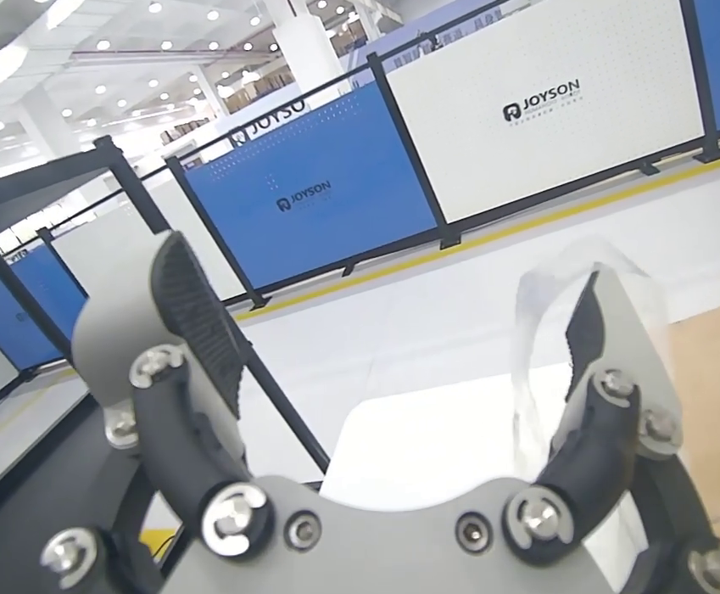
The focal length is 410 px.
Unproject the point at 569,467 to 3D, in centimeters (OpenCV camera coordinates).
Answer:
(3.7, 3.0, 7.2)

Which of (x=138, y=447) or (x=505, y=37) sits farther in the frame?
(x=505, y=37)

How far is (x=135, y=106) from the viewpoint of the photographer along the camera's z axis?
4765 millimetres

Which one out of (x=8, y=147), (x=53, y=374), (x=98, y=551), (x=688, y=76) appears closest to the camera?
(x=98, y=551)

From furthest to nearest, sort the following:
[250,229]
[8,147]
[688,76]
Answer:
[8,147], [250,229], [688,76]

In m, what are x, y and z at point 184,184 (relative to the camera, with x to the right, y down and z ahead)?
(-1.159, -0.740, 2.649)

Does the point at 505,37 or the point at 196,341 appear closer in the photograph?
the point at 196,341

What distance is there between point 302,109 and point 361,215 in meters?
0.74

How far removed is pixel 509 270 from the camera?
1.99 m

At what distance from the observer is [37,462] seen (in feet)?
2.21

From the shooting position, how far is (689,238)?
1.55 meters

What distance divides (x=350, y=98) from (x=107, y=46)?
3.84 metres

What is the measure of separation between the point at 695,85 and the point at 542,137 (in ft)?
2.59

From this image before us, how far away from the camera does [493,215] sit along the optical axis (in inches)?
95.74

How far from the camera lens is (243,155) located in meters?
2.46

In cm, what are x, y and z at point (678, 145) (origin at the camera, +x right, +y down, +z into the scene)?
(171.9, -80.6, 196.0)

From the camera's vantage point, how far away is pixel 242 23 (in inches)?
177.55

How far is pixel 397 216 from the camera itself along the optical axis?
253.7 cm

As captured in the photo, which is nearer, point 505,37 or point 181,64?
point 505,37

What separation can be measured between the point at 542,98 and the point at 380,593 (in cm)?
243.1

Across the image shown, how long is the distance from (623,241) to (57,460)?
205.3cm

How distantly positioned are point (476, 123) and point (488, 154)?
19.5 cm

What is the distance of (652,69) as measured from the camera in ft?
5.87
